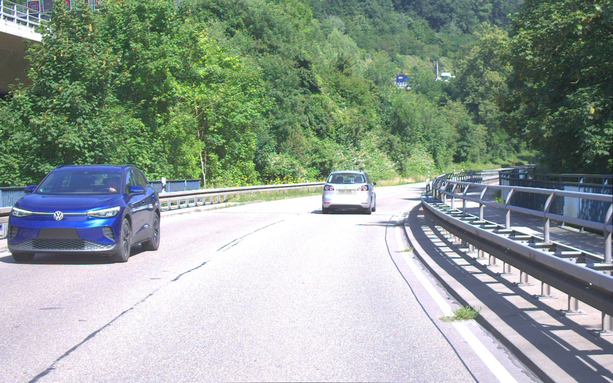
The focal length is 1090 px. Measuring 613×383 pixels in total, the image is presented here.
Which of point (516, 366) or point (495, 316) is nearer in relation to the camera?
point (516, 366)

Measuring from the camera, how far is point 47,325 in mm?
10505

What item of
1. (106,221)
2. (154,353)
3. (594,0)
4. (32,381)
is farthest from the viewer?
(594,0)

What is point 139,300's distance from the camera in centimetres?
1229

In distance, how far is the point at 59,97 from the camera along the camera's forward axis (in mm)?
35915

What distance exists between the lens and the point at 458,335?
397 inches

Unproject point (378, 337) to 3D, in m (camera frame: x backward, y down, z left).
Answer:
(-9.86, 1.35, -0.67)

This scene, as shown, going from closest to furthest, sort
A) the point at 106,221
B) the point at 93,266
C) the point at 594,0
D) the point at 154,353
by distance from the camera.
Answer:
the point at 154,353 < the point at 93,266 < the point at 106,221 < the point at 594,0

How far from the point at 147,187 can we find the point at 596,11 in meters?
10.7

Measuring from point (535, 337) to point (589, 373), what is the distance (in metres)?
1.61

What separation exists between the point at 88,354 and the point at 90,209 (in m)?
9.24

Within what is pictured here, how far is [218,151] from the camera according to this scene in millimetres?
57173

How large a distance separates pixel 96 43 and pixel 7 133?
161 inches

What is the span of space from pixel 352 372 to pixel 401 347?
131 cm

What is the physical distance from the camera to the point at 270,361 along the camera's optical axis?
8707 mm

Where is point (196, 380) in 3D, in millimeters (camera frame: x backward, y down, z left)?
(-7906, 1386, 777)

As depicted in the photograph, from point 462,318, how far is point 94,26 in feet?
90.2

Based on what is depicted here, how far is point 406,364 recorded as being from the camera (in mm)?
8494

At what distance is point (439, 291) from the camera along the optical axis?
13485 mm

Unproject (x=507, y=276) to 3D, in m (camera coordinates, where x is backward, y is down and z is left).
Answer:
(-14.28, 1.15, -2.64)

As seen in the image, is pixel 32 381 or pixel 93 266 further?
pixel 93 266

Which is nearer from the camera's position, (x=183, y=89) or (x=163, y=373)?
(x=163, y=373)

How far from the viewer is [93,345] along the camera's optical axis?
9264mm
